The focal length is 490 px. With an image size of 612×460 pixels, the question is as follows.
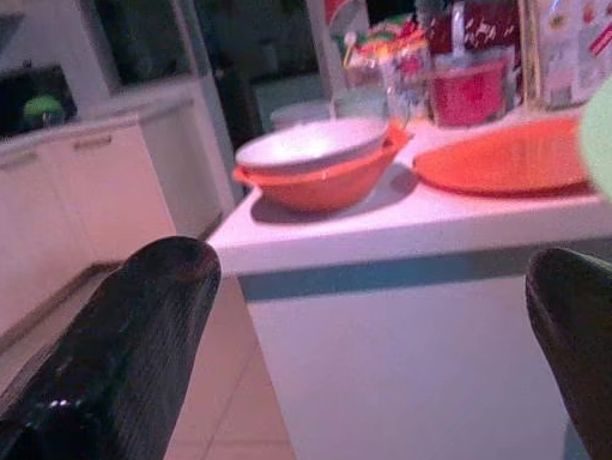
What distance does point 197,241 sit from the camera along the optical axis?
3.77 inches

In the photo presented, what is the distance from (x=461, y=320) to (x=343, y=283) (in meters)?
0.12

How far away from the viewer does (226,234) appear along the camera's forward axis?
0.51 meters

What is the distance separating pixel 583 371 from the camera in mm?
80

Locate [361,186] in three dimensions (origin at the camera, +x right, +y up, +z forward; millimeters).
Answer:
(54, 43, 473)

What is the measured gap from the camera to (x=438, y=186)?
1.555 ft

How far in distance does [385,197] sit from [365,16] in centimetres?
56.6

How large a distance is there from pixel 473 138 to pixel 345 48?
37.6 cm

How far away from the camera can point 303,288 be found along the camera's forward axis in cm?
49.3

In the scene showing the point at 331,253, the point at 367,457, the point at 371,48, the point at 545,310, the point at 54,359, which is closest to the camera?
the point at 54,359

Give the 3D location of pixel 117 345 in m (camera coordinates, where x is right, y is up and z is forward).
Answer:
(-0.024, -0.015, 0.064)

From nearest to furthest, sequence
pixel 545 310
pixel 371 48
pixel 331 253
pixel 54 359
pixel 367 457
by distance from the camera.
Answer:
pixel 54 359 → pixel 545 310 → pixel 331 253 → pixel 367 457 → pixel 371 48

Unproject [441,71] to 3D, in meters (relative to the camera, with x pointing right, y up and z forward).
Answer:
(0.206, 0.241, 0.726)

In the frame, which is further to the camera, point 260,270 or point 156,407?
point 260,270

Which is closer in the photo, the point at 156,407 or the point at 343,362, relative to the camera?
the point at 156,407

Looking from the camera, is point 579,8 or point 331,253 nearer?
point 331,253

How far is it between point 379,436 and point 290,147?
1.142ft

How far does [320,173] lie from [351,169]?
29 mm

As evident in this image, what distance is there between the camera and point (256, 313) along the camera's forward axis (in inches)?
20.45

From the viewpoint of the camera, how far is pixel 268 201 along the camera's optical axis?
0.56 m

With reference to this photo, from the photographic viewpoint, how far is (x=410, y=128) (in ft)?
2.50

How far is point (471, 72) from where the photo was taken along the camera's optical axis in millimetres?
651

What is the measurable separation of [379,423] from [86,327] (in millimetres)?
539
